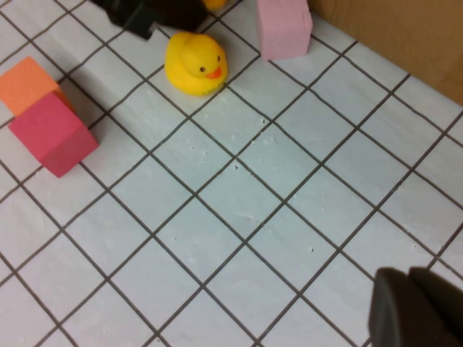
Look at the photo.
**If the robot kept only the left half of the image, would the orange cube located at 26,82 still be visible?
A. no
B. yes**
B

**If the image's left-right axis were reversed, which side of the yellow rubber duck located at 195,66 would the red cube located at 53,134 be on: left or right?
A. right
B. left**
A

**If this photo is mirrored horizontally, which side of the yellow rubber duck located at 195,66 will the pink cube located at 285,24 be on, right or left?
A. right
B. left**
B

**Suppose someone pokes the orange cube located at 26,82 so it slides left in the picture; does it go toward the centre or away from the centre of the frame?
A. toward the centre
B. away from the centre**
B

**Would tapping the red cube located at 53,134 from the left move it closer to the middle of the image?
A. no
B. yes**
B

